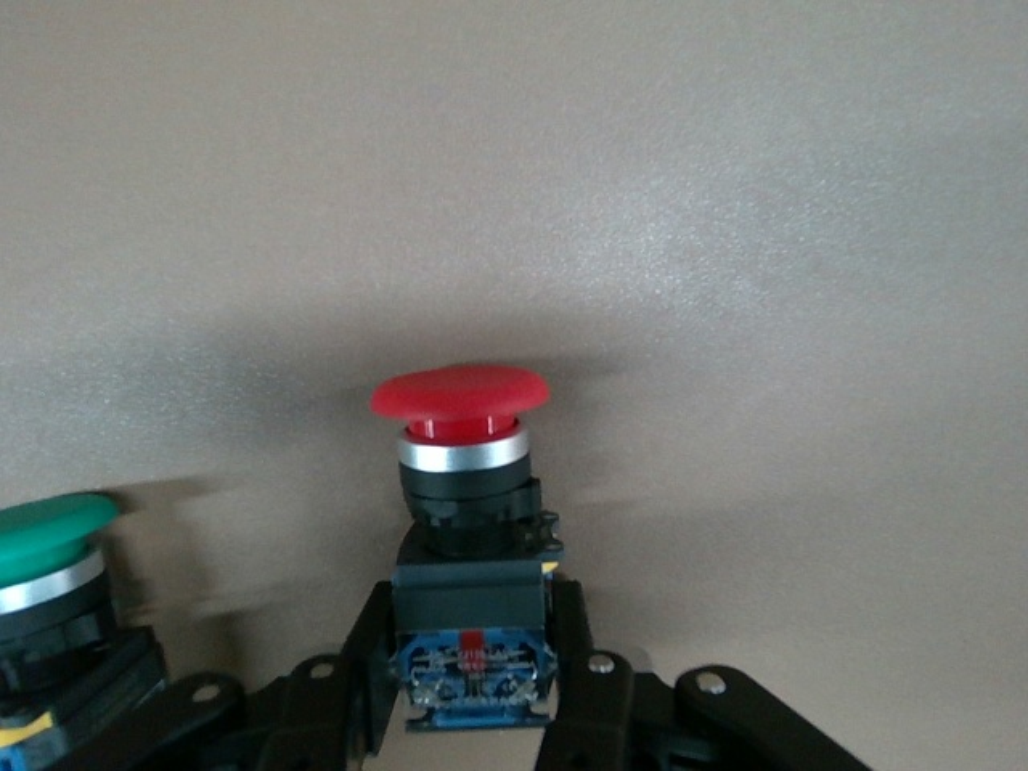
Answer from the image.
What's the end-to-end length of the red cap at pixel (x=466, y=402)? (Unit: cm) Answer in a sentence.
It's 3.8cm long.

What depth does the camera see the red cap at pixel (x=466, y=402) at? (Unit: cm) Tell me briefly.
13.3cm or so.

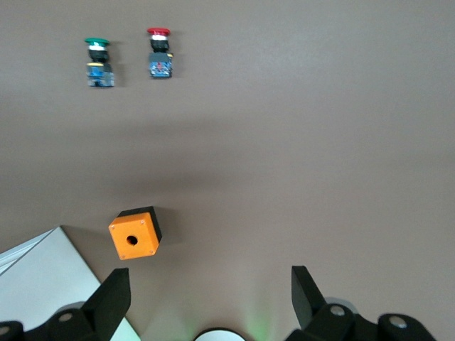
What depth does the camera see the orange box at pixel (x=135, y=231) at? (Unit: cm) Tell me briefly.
52.3cm or so.

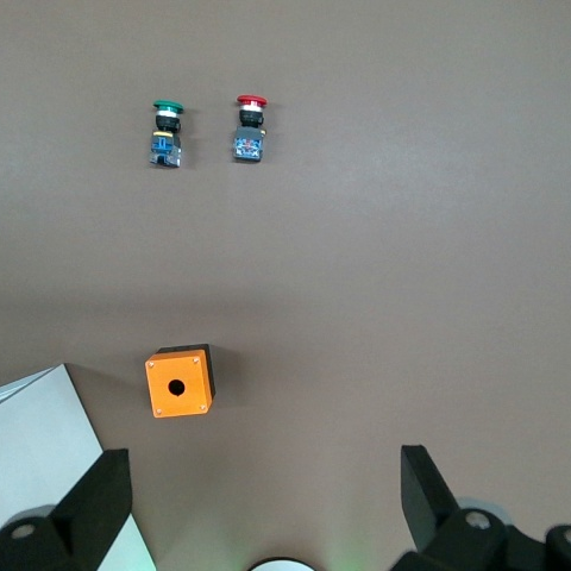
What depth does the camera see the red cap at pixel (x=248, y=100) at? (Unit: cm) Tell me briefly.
57.8cm or so.

